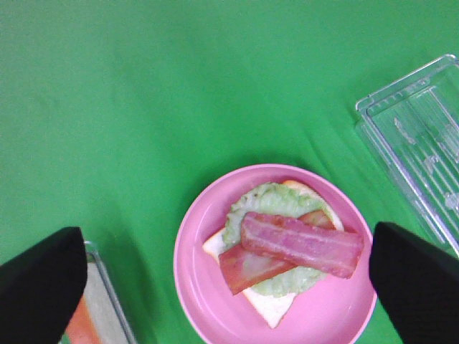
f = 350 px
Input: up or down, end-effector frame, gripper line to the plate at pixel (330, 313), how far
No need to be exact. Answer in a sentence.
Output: The end-effector-frame vertical offset from the gripper line to the plate comes out to 21 centimetres down.
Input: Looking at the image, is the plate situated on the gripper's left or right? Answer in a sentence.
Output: To bring the tool in line with the plate, nudge it right.
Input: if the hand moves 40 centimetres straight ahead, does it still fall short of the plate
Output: no
